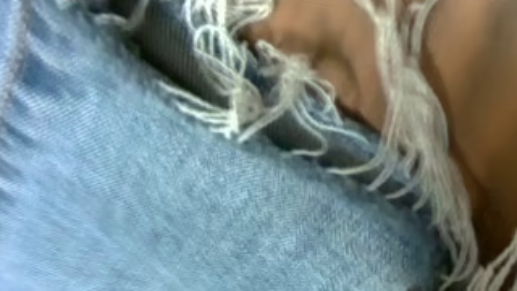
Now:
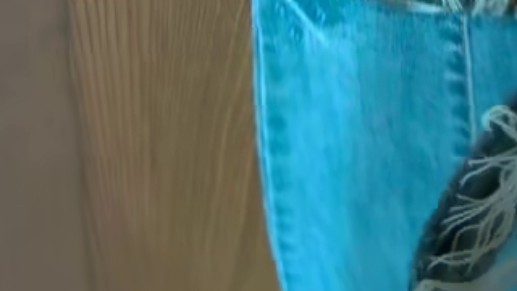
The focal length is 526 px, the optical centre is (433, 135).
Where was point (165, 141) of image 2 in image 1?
out of view
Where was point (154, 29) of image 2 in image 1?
out of view
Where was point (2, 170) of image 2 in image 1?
out of view
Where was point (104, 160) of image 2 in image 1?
out of view
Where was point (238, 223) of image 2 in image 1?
out of view
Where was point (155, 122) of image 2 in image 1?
out of view
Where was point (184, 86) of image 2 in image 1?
out of view
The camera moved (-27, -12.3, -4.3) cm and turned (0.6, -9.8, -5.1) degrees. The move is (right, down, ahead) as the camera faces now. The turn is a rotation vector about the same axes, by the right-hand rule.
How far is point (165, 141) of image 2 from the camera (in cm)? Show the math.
Same point in image 1: out of view, so can't triangulate
Depth by eye ≈ 33.3 cm
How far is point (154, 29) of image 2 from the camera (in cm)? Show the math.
Same point in image 1: out of view, so can't triangulate
Depth by eye ≈ 28.3 cm
